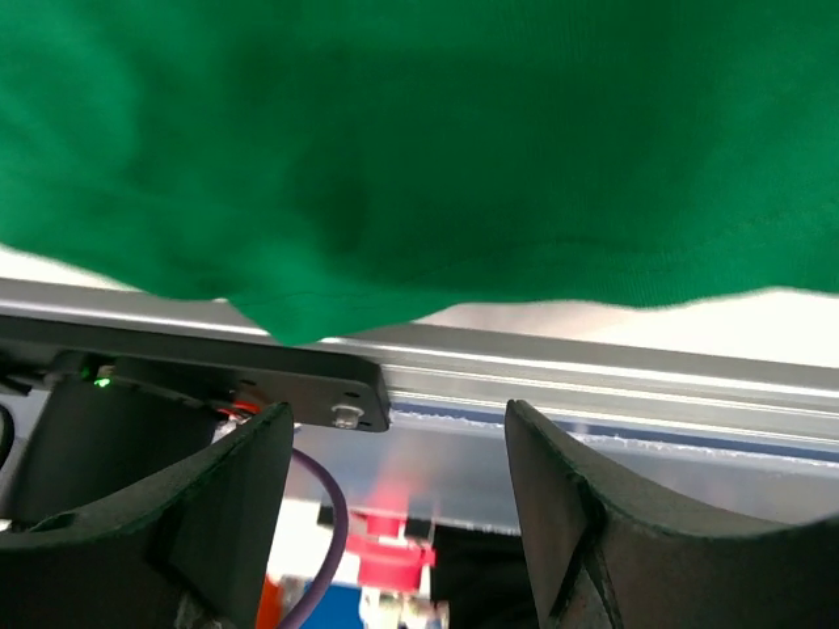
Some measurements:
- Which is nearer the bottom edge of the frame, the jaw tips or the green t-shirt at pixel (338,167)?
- the jaw tips
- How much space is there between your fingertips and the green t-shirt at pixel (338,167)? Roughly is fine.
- 8 cm
